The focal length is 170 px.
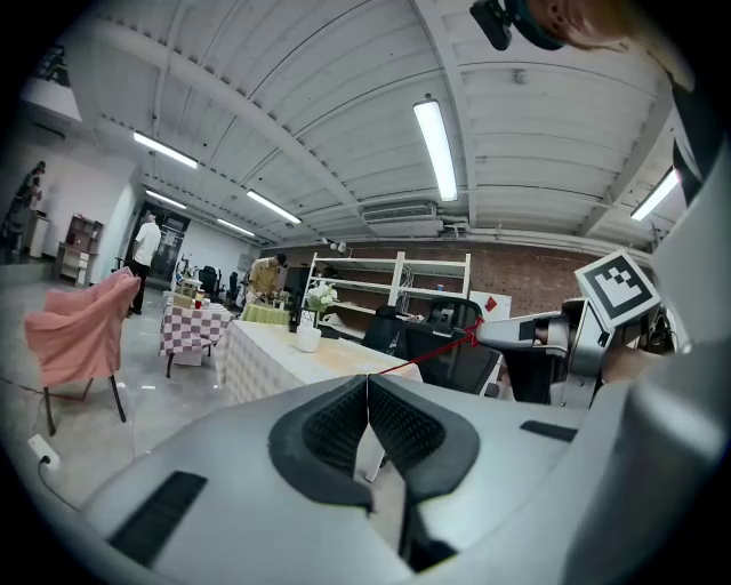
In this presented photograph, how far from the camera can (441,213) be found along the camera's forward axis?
2604 mm

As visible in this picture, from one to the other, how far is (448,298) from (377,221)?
241.5cm

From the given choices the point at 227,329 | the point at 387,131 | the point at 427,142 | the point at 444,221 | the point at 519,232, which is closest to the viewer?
the point at 227,329

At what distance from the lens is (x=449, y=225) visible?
2.451 metres

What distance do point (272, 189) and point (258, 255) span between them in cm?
324.6

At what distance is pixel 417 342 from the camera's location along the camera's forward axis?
0.897 metres

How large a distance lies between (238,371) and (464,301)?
1104 mm

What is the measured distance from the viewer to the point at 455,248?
2753 millimetres

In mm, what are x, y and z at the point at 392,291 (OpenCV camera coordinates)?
(401, 0, 2507)

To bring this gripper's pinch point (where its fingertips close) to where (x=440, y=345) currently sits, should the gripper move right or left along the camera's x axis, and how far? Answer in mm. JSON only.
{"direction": "right", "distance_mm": 360}

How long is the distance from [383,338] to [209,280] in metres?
4.403

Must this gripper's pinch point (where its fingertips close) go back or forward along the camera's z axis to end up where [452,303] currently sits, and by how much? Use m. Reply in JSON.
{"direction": "forward", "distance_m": 0.693}

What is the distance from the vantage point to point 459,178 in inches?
72.96

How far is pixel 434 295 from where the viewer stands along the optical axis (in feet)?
7.340

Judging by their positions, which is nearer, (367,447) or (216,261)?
(367,447)

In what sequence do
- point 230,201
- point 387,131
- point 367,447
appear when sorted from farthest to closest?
point 230,201 > point 387,131 > point 367,447

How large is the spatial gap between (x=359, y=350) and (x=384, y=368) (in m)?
0.262

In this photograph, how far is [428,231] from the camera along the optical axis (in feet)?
9.091

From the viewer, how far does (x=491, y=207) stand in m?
2.088

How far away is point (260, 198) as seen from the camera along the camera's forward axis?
100.89 inches

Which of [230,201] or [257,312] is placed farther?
[230,201]

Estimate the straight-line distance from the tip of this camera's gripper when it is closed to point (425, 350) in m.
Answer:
0.849

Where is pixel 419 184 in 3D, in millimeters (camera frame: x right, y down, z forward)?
(781, -1535, 2173)

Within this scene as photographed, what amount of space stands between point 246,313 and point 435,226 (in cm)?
305.9

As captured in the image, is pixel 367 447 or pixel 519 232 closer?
pixel 367 447

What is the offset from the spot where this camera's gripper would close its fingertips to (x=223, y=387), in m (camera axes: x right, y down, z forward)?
(-0.785, 0.475, 0.607)

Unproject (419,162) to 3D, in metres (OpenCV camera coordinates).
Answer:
(0.681, -1.609, 1.803)
